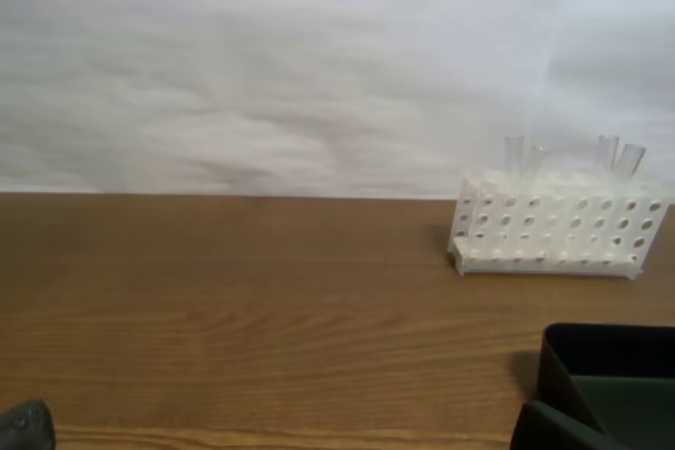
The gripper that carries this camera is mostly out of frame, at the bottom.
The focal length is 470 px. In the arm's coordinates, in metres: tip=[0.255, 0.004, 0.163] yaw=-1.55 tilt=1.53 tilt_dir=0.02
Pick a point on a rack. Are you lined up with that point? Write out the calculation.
Rack: pixel (559, 227)
Spot straight below the gripper: below the picture
Error right in the picture ~ 0.243 m
Error up in the picture ~ 0.348 m
Picture right, in the arm's axes = (cos(yaw), sin(yaw)) = (cos(-1.55), sin(-1.55)) = (0.021, -1.000)
Picture up, in the arm's axes = (-sin(yaw), cos(yaw)) = (1.000, 0.021)
Move = error right * picture right + error up * picture up = 0.243 * (0.021, -1.000) + 0.348 * (1.000, 0.021) = (0.353, -0.236) m
Goal = tip + move = (0.255, 0.004) + (0.353, -0.236) = (0.608, -0.232) m
Length of the move = sqrt(0.353**2 + (-0.236)**2) = 0.425 m
Lined up (within 0.02 m)? 0.425 >= 0.02, so no
